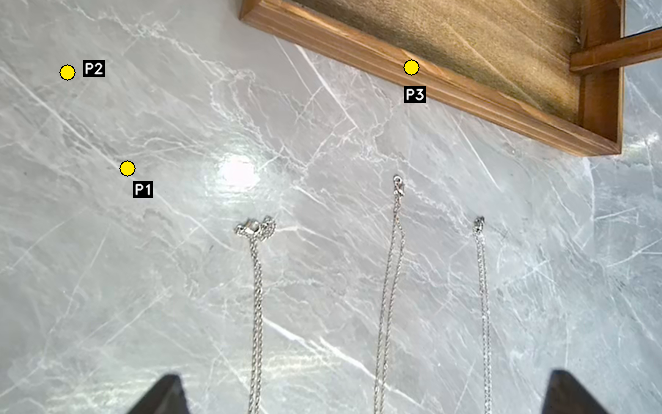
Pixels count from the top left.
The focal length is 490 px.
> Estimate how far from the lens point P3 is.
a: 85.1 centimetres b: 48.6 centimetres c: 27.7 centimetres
c
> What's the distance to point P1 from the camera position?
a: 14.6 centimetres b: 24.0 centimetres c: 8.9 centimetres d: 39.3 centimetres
b
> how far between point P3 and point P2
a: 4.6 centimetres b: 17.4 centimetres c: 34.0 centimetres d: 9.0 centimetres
b
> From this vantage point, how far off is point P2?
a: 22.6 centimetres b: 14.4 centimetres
a
